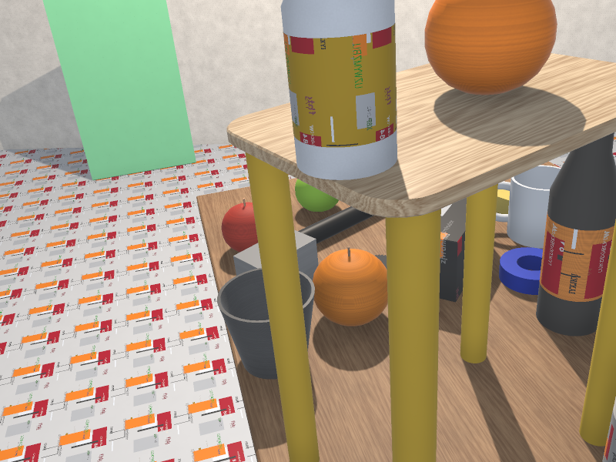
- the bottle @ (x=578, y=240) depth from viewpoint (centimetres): 53.5
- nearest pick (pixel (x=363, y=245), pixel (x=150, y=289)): pixel (x=363, y=245)
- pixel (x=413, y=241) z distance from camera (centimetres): 25.6
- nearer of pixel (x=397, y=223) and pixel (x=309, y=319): pixel (x=397, y=223)
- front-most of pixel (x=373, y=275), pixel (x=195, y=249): pixel (x=373, y=275)
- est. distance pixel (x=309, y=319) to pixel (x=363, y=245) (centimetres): 23.2
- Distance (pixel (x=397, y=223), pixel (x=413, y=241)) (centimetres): 1.0
